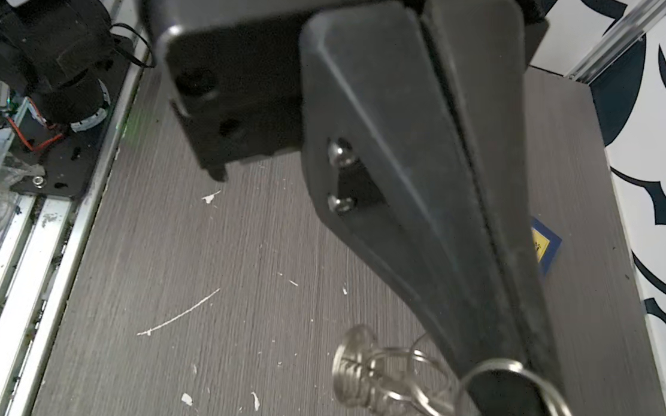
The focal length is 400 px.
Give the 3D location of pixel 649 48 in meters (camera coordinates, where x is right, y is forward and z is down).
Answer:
(0.537, 0.615, -0.253)

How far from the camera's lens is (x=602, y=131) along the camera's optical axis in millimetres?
690

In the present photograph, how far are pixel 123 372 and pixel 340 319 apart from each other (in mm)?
203

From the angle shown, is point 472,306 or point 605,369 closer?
point 472,306

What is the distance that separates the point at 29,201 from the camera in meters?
0.429

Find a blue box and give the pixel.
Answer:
(545, 247)

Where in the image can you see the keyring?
[356, 370]

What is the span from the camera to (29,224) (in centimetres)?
42.6

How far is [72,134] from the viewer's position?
1.488ft

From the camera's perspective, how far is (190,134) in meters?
0.101

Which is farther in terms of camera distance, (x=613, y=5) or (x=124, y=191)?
(x=613, y=5)

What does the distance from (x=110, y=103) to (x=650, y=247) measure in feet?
2.485

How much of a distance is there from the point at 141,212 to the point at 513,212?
0.439 meters

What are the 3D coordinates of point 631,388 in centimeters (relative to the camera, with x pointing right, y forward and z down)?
(39.6, 48.4, 22.4)

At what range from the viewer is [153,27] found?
76 millimetres

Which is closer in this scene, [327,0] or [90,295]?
[327,0]

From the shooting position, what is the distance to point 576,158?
24.38 inches

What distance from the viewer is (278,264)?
45.3 cm

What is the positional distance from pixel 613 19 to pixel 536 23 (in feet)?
2.438
